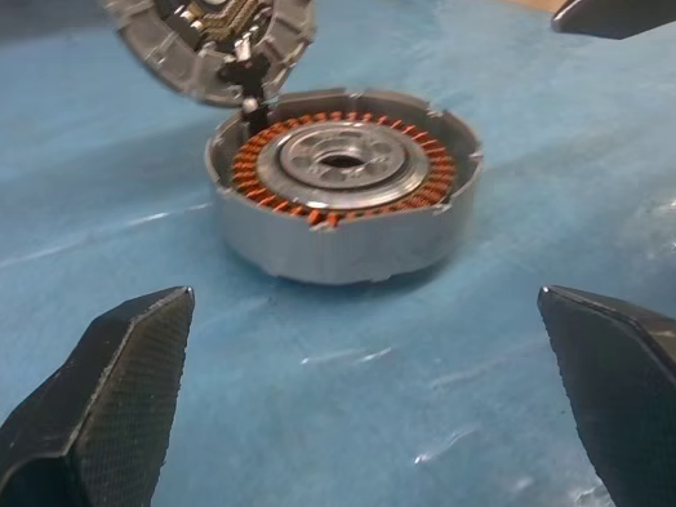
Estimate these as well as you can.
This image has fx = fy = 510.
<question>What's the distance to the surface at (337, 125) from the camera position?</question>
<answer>Approx. 18.5 cm</answer>
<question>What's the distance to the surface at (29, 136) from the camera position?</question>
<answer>Approx. 22.9 cm</answer>
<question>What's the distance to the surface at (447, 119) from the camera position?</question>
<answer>Approx. 18.4 cm</answer>
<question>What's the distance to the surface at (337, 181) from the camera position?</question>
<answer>Approx. 15.9 cm</answer>
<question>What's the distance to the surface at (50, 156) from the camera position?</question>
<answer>Approx. 21.6 cm</answer>
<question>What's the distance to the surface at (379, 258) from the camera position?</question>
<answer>Approx. 14.8 cm</answer>
